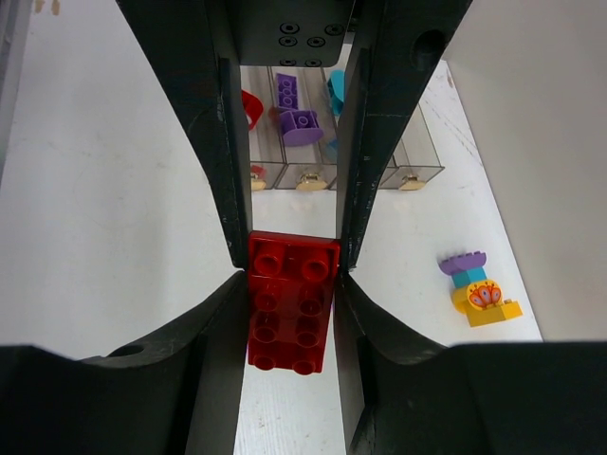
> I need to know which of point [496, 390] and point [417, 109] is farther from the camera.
Point [417, 109]
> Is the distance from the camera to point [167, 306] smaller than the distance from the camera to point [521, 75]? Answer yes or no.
Yes
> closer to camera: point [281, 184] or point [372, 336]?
Point [372, 336]
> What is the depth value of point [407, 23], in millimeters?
About 87 millimeters
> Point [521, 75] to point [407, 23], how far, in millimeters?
About 636 millimeters
